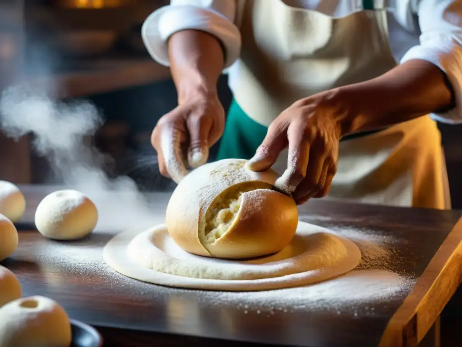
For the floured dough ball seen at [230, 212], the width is 0.20 metres.
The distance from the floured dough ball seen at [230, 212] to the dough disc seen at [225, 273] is 0.12 metres.
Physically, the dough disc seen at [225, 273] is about 0.39 metres in length.
